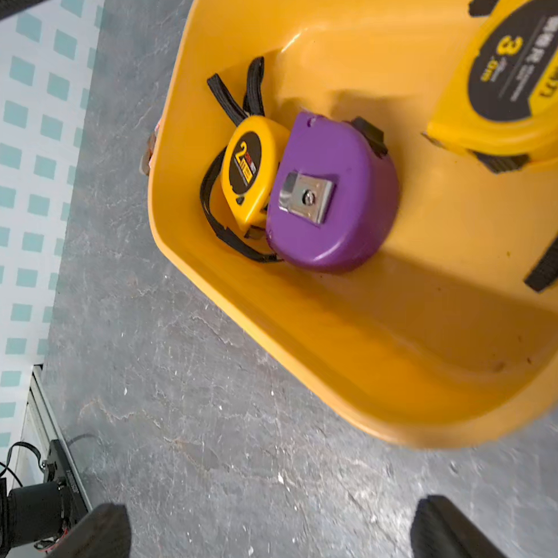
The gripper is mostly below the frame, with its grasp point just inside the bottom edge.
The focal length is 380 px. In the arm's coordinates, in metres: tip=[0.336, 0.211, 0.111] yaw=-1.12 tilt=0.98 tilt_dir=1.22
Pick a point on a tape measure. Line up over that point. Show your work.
Tape measure: at (538, 92)
Where the gripper would land: (444, 472)
Gap right in the picture ≈ 0.053 m
Gap up in the picture ≈ 0.122 m
Picture right, in the arm's axes = (cos(yaw), sin(yaw)) = (cos(-1.12), sin(-1.12)) = (0.436, -0.900)
Picture up, in the arm's axes = (-sin(yaw), cos(yaw)) = (0.900, 0.436)
Move = gap right × picture right + gap up × picture up = 0.053 × (0.436, -0.900) + 0.122 × (0.900, 0.436) = (0.133, 0.005) m
New position = tip + move = (0.336, 0.211) + (0.133, 0.005) = (0.469, 0.216) m
Length of the move = √(0.133² + 0.005²) = 0.133 m
Lined up before moving (within 0.02 m)? 0.133 ≥ 0.02, so no
